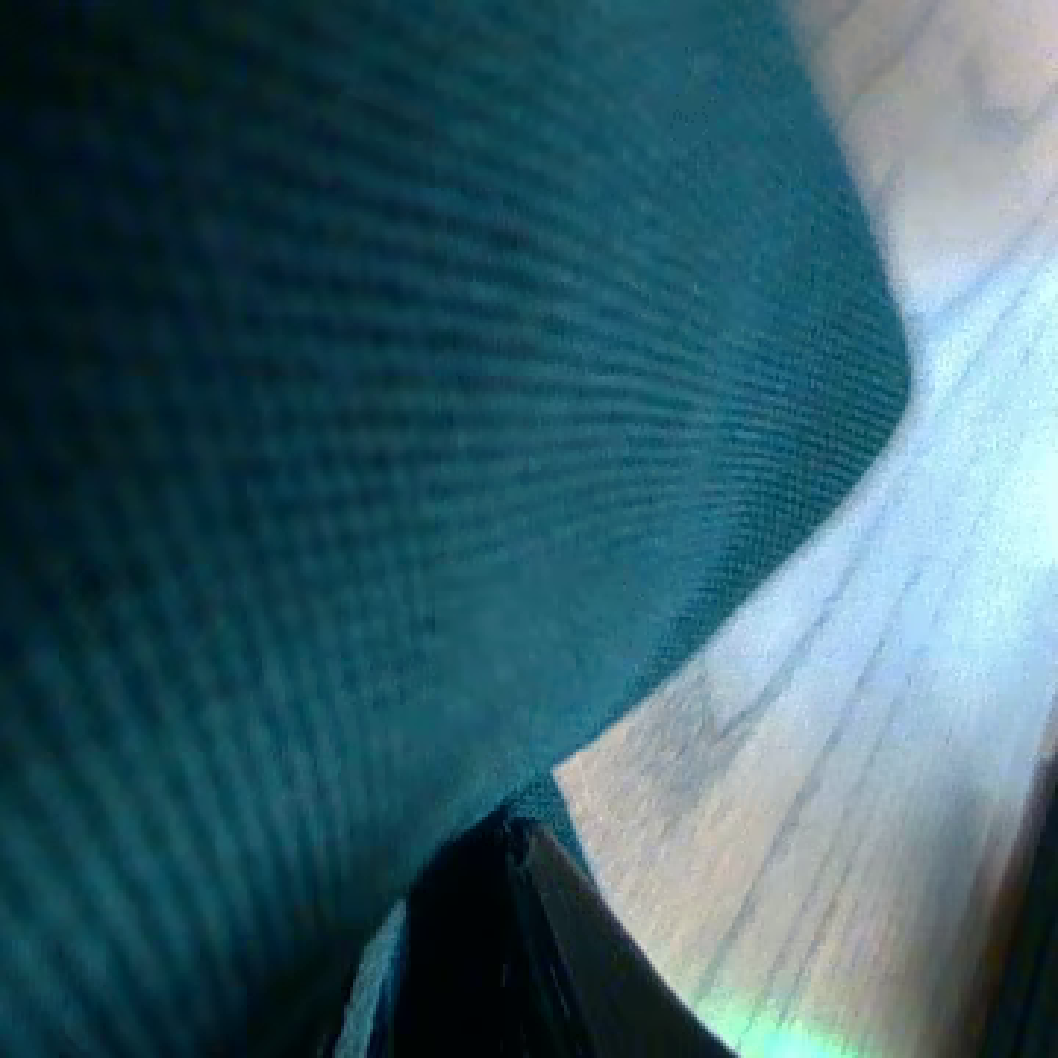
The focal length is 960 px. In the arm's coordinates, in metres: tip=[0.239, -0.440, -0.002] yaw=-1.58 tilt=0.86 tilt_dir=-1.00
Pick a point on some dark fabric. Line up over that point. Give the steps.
Dark fabric: at (189, 395)
Where the gripper would land: (433, 868)
Offset right in the picture ≈ -0.028 m
Offset up in the picture ≈ 0.044 m
Picture right, in the arm's axes = (cos(yaw), sin(yaw)) = (cos(-1.58), sin(-1.58)) = (-0.009, -1.000)
Picture up, in the arm's axes = (-sin(yaw), cos(yaw)) = (1.000, -0.009)
Move = offset right × picture right + offset up × picture up = -0.028 × (-0.009, -1.000) + 0.044 × (1.000, -0.009) = (0.044, 0.028) m
New position = tip + move = (0.239, -0.440) + (0.044, 0.028) = (0.283, -0.412) m
Distance to move = √(0.044² + 0.028²) = 0.052 m
Already lined up (within 0.02 m)? 0.052 ≥ 0.02, so no
